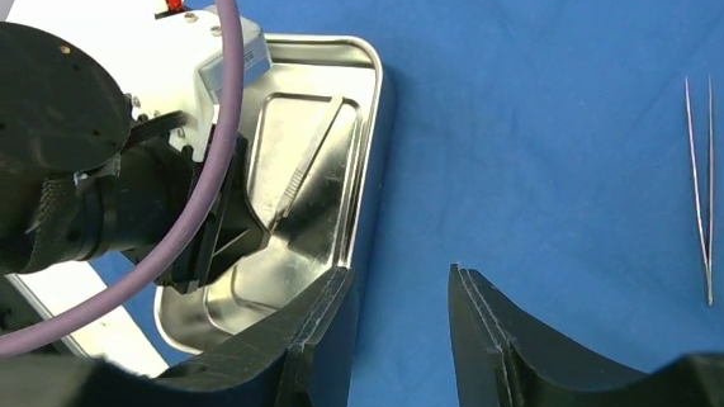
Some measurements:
**Question:** Teleop check — nudging the hand 70 mm forward, would it still be short of the thin metal instrument at (705, 232)? Return JSON.
**Answer:** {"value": true}

**Question:** Does the thin metal instrument at (705, 232) appear on the left or right relative to the tool tip? Return JSON.
**Answer:** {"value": "right"}

